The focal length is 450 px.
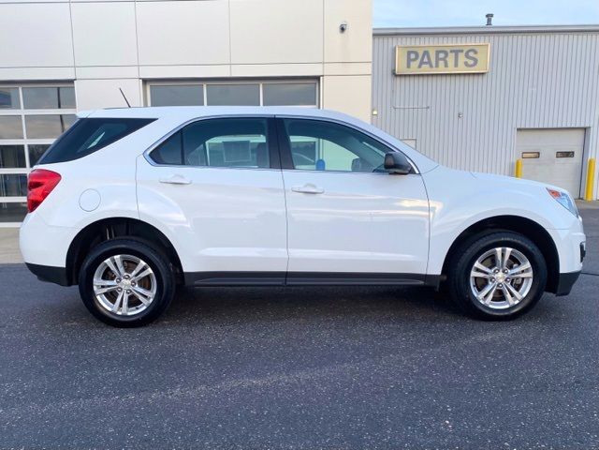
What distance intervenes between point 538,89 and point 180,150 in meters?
14.0

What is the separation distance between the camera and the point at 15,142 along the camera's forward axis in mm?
9656

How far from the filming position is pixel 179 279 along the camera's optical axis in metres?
4.05

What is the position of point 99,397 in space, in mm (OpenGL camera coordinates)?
(-1248, -1078, -2789)

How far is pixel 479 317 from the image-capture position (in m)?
3.95

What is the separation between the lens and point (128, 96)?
9.29 m

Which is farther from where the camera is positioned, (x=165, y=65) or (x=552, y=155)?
(x=552, y=155)

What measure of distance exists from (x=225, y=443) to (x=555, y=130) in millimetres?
15676

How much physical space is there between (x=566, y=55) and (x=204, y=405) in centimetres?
1586

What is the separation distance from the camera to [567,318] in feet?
13.3

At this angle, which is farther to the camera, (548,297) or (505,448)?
(548,297)

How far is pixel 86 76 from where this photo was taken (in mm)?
9211

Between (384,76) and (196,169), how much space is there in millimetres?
11713

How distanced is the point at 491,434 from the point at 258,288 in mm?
3178

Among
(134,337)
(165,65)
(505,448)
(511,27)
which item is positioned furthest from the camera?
(511,27)

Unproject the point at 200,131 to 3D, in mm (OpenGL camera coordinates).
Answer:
(-863, 814, -3904)

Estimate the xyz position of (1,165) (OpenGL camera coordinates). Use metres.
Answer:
(-6.50, 1.30, -9.74)

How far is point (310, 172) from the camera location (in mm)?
3799

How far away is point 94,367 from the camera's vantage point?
319 cm

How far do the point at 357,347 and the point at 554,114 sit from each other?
14.1 m

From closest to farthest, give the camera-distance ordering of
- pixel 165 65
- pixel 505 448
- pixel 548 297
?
pixel 505 448
pixel 548 297
pixel 165 65

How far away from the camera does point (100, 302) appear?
3842mm

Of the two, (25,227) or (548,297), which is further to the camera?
(548,297)
